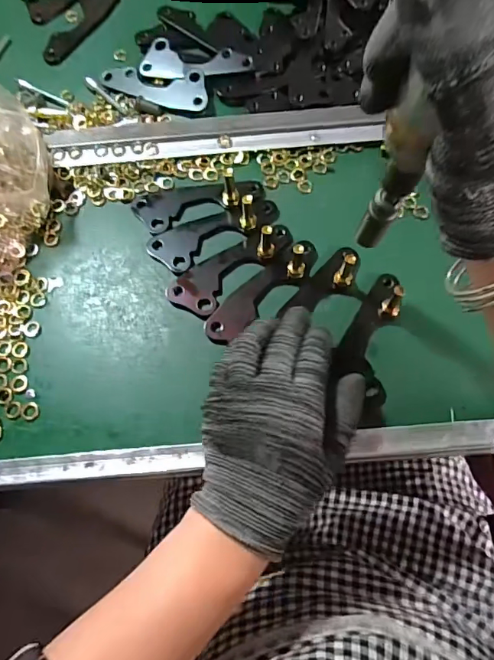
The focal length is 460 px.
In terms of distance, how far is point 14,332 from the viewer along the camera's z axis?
0.36 metres

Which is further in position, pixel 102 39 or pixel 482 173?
pixel 102 39

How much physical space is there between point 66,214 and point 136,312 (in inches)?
4.51

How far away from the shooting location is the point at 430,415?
330 millimetres

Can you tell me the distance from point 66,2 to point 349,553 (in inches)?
24.17

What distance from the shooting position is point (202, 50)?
1.459ft

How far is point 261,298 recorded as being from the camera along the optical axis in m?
0.36

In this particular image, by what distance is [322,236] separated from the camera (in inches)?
15.18

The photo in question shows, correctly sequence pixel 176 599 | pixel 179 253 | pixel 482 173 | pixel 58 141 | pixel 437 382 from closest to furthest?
pixel 482 173 → pixel 176 599 → pixel 437 382 → pixel 179 253 → pixel 58 141

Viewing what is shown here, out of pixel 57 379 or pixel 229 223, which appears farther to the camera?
pixel 229 223

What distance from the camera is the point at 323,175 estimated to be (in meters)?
0.40

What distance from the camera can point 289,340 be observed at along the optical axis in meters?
0.30

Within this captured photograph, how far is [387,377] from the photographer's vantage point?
1.130 feet

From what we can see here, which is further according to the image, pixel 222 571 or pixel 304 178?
pixel 304 178

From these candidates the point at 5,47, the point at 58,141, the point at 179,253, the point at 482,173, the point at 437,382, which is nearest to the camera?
the point at 482,173

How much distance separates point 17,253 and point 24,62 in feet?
0.72

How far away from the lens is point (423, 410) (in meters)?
0.33

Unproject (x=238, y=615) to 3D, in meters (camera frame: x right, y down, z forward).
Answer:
(-0.007, 0.214, 0.345)

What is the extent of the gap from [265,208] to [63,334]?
0.637 ft

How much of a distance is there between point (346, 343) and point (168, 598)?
203mm

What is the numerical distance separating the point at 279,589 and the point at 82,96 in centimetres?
47.0

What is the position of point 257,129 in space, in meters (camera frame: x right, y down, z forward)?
(0.009, -0.181, 0.414)

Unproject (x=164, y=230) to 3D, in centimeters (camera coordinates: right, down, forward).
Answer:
(-6.9, -8.3, 38.7)
